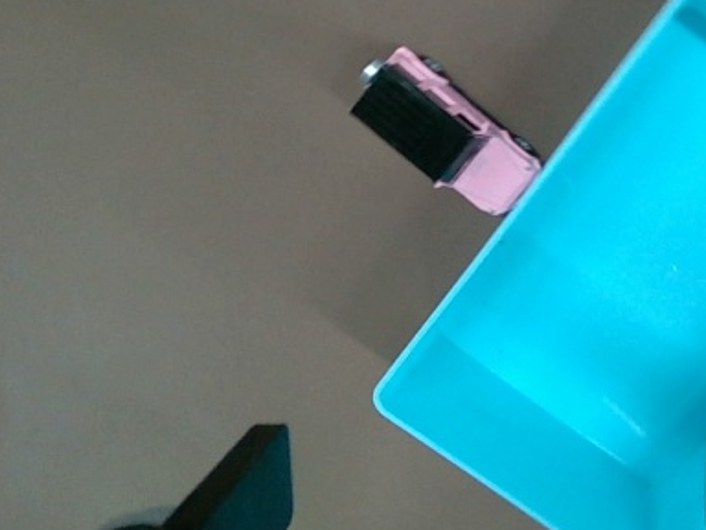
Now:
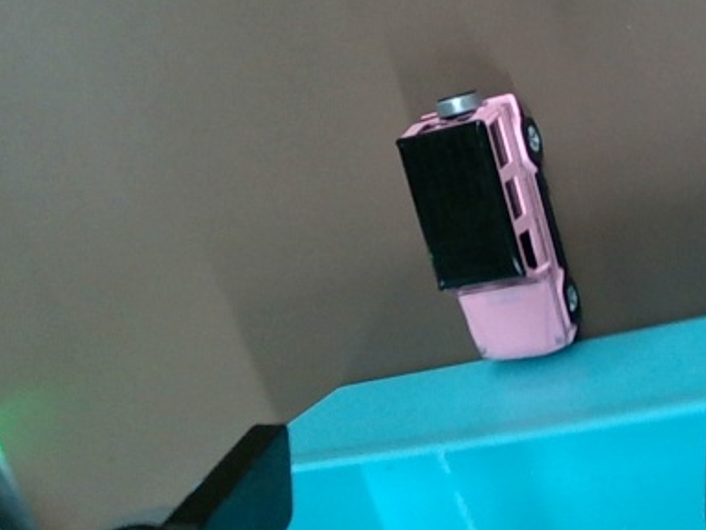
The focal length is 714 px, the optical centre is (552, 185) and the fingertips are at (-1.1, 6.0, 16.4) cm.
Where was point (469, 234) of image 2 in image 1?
[427, 134]
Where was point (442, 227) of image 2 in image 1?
[409, 142]
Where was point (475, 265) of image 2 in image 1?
[443, 150]
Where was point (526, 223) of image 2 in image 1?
[457, 109]
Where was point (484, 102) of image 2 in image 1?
[387, 60]
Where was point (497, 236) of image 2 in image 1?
[443, 124]
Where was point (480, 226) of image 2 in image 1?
[429, 125]
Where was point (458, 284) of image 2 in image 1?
[445, 175]
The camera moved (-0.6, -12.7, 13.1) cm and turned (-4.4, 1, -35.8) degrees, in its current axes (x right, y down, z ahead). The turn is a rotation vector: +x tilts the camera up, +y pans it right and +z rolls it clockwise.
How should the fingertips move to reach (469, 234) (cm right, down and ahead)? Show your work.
In image 1: (427, 134)
Lens distortion: small
With the camera's turn undone = (427, 134) rotated by (4.4, -1, 35.8) degrees = (484, 13)
Parallax in y = 13 - 234 = -221 px
Pixels from centre = 13 - 185 = -172 px
Depth = (focal length · move down - pixels from centre · move ahead) / parallax = (714 · (-12.7) - (-172) · 13.1) / (-221) = (-9067.8 - (-2253.2)) / (-221) = -6814.6 / (-221) = 30.8 cm
Right of the camera = (x - centre x) · depth / focal length = (469 - 552) · 30.8 / 714 = -3.6 cm
Down from the camera = (y - centre y) · depth / focal length = (234 - 185) · 30.8 / 714 = 2.1 cm
Offset = (right, down, depth) - fingertips = (-3.6, 2.1, 30.8) - (-1.1, 6.0, 16.4) = (-2.5, -3.9, 14.4) cm
Would closing now pinch that exact spot? no
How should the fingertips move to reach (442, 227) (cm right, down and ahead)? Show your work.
In image 1: (409, 142)
Lens distortion: small
With the camera's turn undone = (409, 142) rotated by (4.4, -1, 35.8) degrees = (465, 9)
Parallax in y = 9 - 227 = -218 px
Pixels from centre = 9 - 185 = -176 px
Depth = (focal length · move down - pixels from centre · move ahead) / parallax = (714 · (-12.7) - (-176) · 13.1) / (-218) = (-9067.8 - (-2305.6)) / (-218) = -6762.2 / (-218) = 31.0 cm
Right of the camera = (x - centre x) · depth / focal length = (442 - 552) · 31.0 / 714 = -4.8 cm
Down from the camera = (y - centre y) · depth / focal length = (227 - 185) · 31.0 / 714 = 1.8 cm
Offset = (right, down, depth) - fingertips = (-4.8, 1.8, 31.0) - (-1.1, 6.0, 16.4) = (-3.7, -4.2, 14.6) cm
Would closing now pinch that exact spot? no
